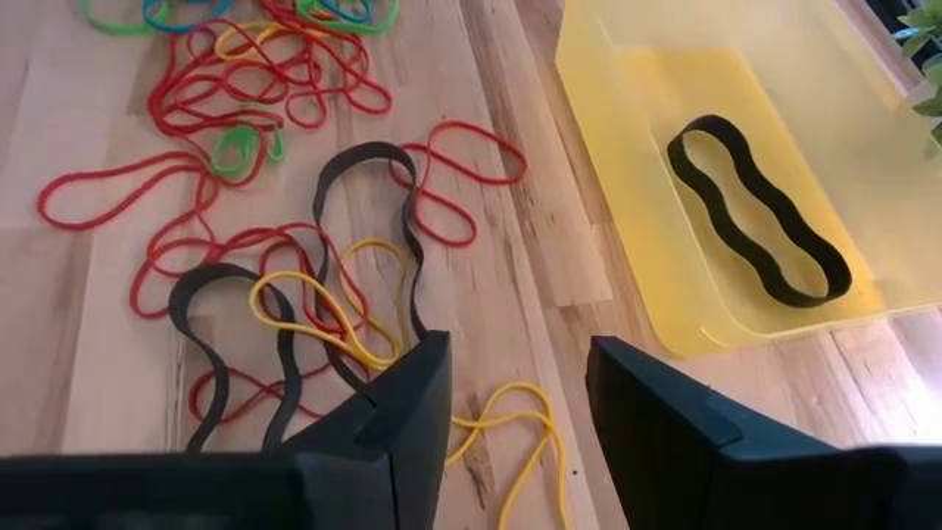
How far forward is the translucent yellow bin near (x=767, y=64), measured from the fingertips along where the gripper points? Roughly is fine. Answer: 31 centimeters
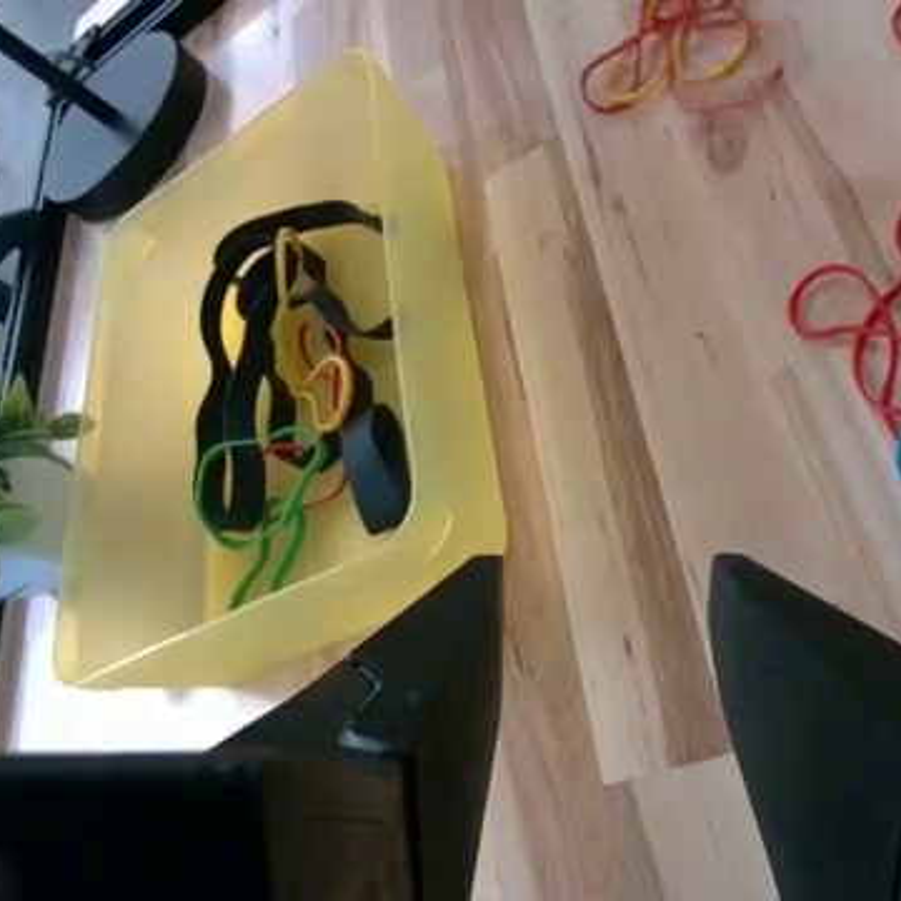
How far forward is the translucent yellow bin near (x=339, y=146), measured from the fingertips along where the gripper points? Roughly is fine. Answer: 34 centimeters
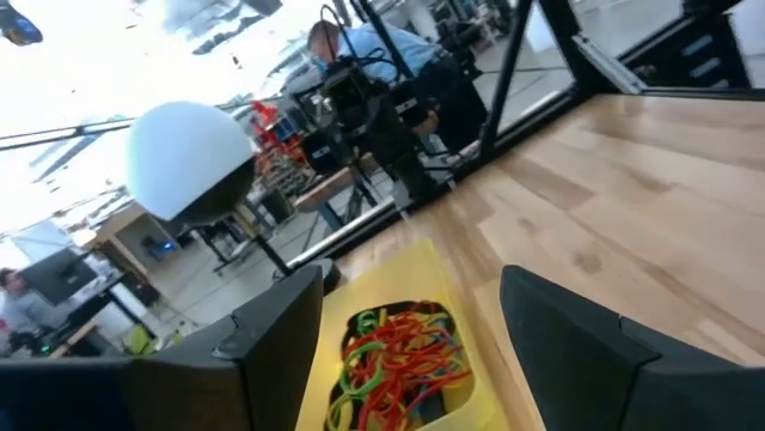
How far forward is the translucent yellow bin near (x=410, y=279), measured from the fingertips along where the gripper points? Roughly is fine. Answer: 31 centimeters
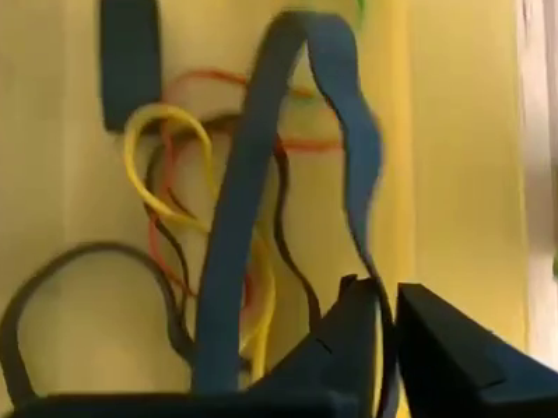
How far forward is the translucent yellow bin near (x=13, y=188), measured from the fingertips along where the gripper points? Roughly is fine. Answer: 6 centimeters
